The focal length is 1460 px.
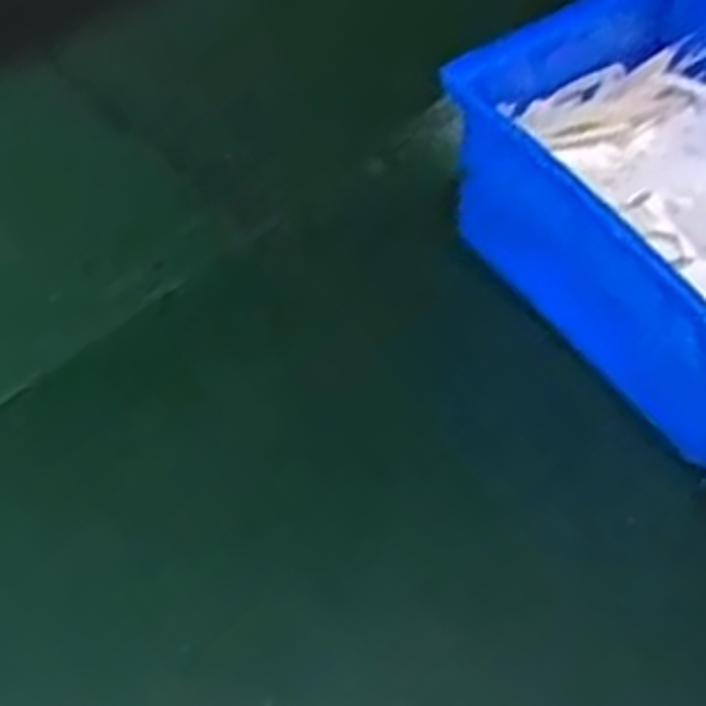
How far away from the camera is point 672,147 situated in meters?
0.47

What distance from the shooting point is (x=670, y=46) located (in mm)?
494

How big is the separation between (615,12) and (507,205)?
0.304ft

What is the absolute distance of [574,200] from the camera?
1.387ft

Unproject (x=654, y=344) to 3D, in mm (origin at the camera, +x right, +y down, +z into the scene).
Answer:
(85, -2, 417)

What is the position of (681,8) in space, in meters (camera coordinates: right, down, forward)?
(0.106, -0.110, 0.485)

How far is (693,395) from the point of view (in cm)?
41.4

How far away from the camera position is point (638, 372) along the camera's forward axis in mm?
430

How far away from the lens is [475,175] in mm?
459

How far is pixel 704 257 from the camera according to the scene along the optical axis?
0.43 meters

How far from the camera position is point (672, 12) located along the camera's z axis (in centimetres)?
48.8

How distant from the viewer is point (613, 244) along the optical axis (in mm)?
415

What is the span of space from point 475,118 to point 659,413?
0.10m

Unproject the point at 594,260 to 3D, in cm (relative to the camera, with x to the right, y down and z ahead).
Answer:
(6.9, -2.6, 42.4)
